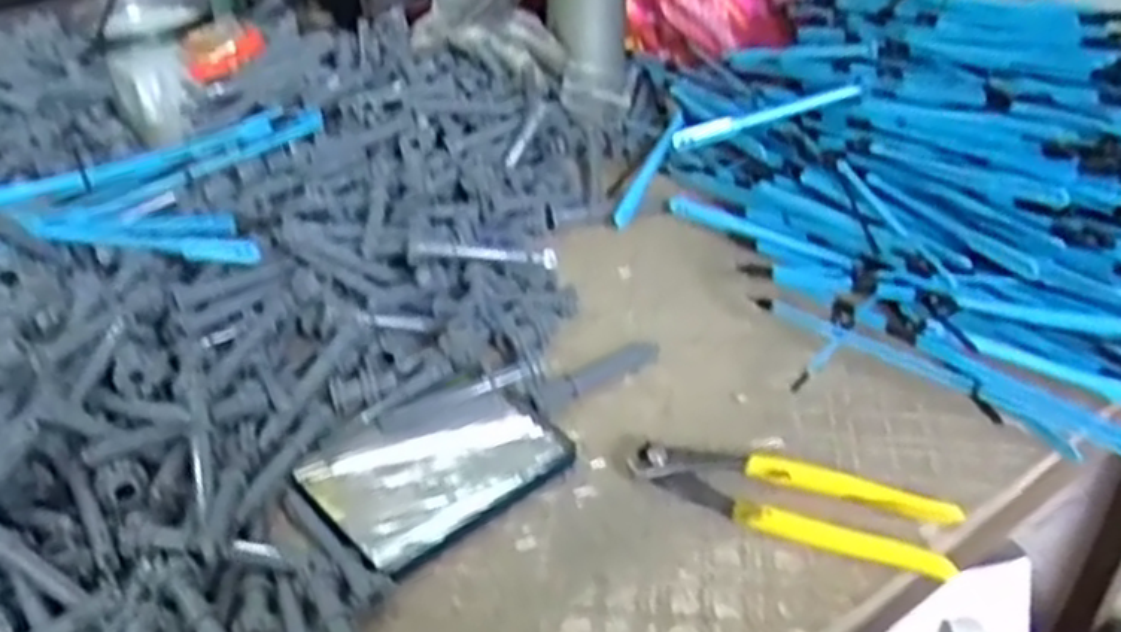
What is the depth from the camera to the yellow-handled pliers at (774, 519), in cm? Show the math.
Opposite edges: (626, 464), (947, 557)
Actual size across the view ≈ 17.2 cm
Size in the image = √((947 - 626)² + (557 - 464)²) = 334 px
Focal length ≈ 1030 px
Distance = focal length × actual size / size in the image = 1030 × 17.2 / 334 = 53.0 cm
